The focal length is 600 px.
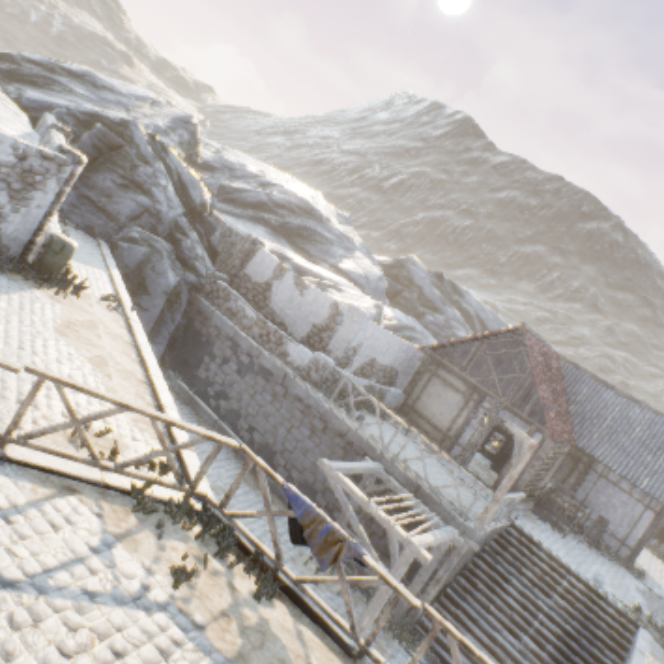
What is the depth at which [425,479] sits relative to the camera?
1868 cm

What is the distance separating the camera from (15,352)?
35.4ft

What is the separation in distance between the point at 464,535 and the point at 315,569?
4340mm

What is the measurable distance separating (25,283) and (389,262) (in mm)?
34470

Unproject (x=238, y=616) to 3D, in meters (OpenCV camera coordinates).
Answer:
(-1.22, 3.59, 8.17)

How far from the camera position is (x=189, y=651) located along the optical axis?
712cm

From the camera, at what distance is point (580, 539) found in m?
25.3

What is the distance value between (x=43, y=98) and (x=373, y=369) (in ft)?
63.1

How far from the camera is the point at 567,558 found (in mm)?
21248

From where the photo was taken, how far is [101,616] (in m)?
6.77

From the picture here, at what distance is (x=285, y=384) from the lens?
2176cm

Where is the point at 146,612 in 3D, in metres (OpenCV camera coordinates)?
(-2.13, 3.15, 7.23)

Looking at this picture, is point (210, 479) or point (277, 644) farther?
point (210, 479)

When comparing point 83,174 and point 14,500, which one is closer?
point 14,500

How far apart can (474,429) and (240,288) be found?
431 inches

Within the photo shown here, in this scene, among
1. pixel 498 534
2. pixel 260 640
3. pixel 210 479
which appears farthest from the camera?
pixel 498 534

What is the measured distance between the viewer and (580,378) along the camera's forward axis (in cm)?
2893

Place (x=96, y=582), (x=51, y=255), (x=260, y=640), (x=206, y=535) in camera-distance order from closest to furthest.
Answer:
(x=96, y=582)
(x=260, y=640)
(x=206, y=535)
(x=51, y=255)

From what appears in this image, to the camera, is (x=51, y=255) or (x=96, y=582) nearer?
(x=96, y=582)

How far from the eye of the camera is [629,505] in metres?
26.2

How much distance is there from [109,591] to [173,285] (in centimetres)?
1713

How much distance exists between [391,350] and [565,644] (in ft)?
35.9

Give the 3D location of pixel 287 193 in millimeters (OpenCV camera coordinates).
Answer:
(-2895, -8940, 37217)
